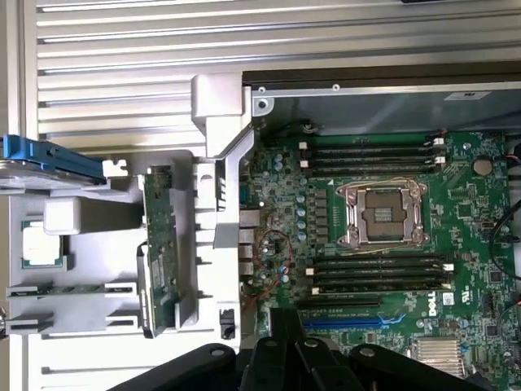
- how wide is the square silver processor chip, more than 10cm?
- No.
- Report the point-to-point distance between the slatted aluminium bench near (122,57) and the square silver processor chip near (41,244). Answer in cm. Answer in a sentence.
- The distance from the slatted aluminium bench to the square silver processor chip is 24.3cm.
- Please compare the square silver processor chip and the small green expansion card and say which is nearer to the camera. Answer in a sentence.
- Looking at the square silver processor chip and the small green expansion card, what sits nearer the lens is the small green expansion card.
